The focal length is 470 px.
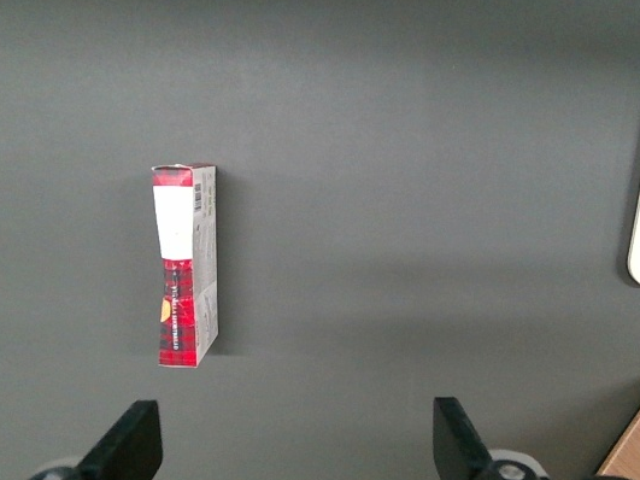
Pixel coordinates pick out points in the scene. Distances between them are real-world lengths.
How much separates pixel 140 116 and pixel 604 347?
1.982 ft

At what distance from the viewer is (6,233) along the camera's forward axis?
53.6 cm

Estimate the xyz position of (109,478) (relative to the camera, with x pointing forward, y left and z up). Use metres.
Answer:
(0.107, 0.049, -0.055)

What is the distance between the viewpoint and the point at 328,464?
587 millimetres

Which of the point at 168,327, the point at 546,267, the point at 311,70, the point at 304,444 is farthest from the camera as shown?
the point at 304,444

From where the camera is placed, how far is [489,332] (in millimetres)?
554

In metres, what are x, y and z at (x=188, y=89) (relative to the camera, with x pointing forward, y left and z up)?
(0.508, 0.141, 0.161)

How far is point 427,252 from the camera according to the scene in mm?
538

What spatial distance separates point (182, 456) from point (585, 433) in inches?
20.20

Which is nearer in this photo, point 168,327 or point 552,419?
point 168,327

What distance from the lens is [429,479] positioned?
2.026 feet

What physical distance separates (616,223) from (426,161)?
0.234m

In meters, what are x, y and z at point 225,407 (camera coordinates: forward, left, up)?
(0.574, 0.116, -0.207)

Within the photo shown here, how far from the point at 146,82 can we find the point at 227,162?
11.8 cm

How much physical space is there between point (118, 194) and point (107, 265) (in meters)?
0.085

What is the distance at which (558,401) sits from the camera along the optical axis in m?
0.568

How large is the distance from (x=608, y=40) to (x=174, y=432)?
26.90 inches

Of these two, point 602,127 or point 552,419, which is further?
point 552,419

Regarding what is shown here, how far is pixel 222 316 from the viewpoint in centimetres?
55.7

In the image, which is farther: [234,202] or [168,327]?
[234,202]

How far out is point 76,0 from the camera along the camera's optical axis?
1.622 ft

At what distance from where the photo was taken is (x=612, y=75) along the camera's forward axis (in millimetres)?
501

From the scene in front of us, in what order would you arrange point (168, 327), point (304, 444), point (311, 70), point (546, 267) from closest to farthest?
point (168, 327)
point (311, 70)
point (546, 267)
point (304, 444)
